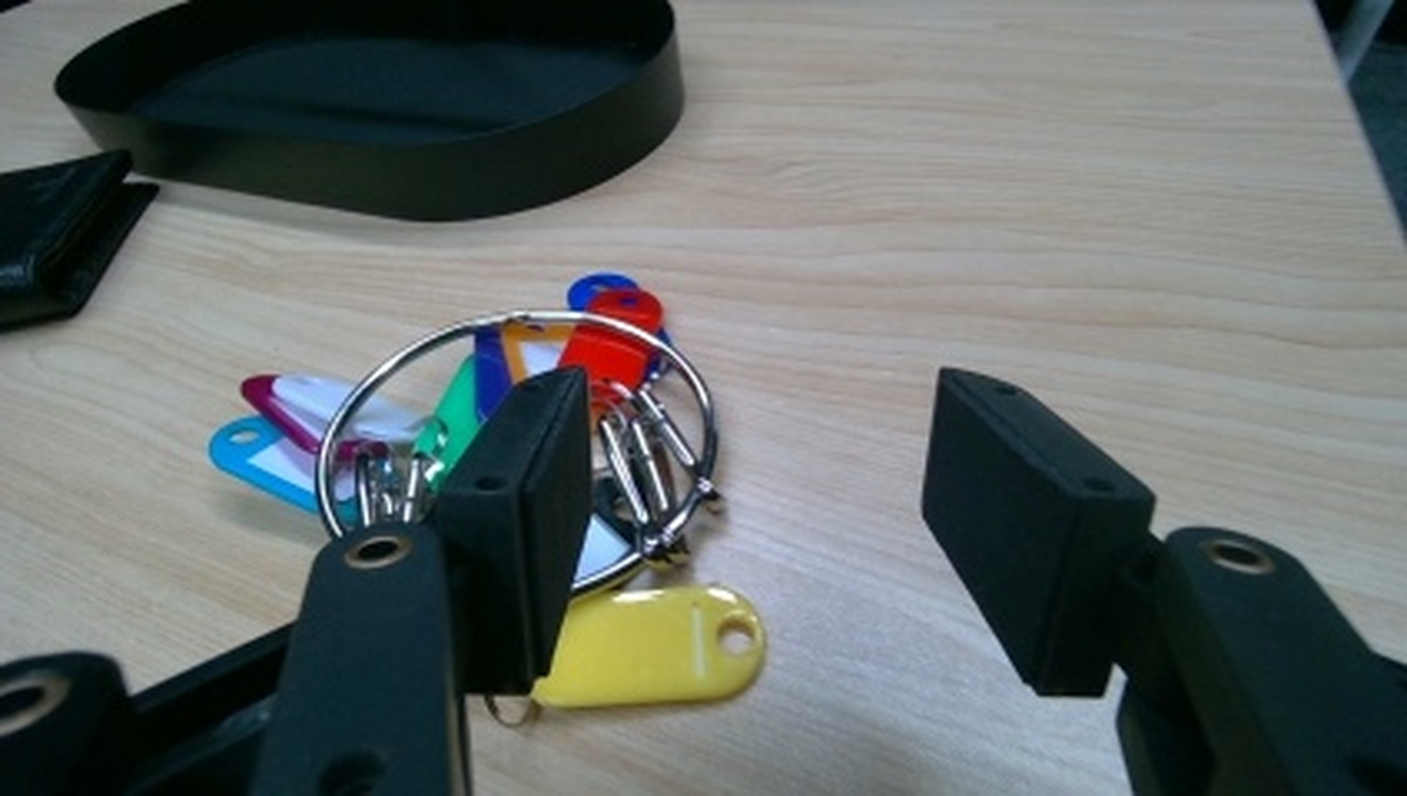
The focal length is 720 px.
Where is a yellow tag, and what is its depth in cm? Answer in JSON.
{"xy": [662, 645], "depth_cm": 13.5}
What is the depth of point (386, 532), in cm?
7.1
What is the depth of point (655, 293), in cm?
21.5
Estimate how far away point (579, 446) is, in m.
0.10
